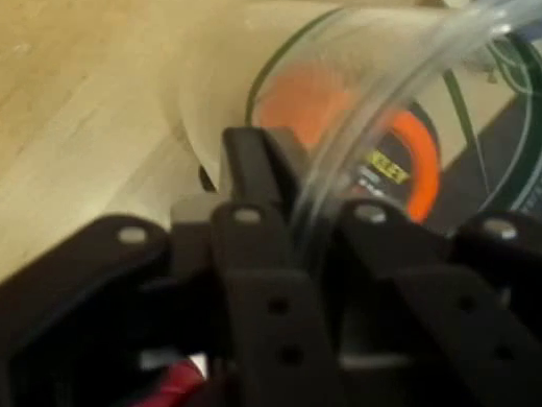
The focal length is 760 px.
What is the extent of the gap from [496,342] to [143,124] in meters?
0.22

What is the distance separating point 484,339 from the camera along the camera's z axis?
0.325 feet

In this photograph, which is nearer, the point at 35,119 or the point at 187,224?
the point at 187,224

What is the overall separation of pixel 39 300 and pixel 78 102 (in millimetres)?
194

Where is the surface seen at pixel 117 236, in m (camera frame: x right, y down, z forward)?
(-0.025, 0.006, 0.124)

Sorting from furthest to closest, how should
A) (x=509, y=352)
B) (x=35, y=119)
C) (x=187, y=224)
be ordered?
(x=35, y=119), (x=187, y=224), (x=509, y=352)

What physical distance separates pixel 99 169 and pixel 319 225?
18.1 cm

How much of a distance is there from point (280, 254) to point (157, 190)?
0.20 meters

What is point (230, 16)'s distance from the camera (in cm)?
29.7

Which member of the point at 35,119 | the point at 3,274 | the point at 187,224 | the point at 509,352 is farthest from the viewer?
the point at 3,274

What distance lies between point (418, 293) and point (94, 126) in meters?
0.21

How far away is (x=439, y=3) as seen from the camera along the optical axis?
0.33 meters

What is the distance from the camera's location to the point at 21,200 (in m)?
0.29

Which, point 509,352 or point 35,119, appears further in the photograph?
point 35,119

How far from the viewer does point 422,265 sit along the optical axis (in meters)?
0.13

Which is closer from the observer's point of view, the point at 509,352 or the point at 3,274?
the point at 509,352

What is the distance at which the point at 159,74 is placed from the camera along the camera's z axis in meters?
0.30

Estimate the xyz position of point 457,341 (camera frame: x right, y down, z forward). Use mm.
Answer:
(22, 16, 98)

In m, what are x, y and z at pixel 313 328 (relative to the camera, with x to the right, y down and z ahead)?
(0.005, 0.015, 0.097)

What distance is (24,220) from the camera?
0.983 ft

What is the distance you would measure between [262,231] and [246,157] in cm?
3.8

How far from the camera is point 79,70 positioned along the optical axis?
281mm

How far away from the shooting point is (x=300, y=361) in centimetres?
9.2
